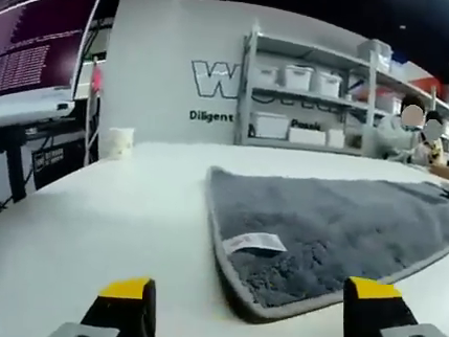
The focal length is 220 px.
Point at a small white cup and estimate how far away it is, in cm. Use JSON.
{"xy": [118, 143], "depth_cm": 51.1}
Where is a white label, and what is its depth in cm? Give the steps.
Position in the image: (252, 243)
Edge pixels: (223, 244), (281, 241)
Size in pixels = sqrt((281 - 223)**2 + (244 - 241)**2) = 58 px
True size ~ 5.1 cm
Depth = focal length * true size / size in pixels = 220 * 5.1 / 58 = 19.3 cm
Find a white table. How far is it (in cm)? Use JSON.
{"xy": [65, 257], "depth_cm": 13.2}
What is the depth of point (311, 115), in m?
2.834
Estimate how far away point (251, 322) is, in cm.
11.2
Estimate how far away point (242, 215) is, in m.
0.245
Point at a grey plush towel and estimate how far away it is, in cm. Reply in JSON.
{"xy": [327, 231], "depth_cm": 22.3}
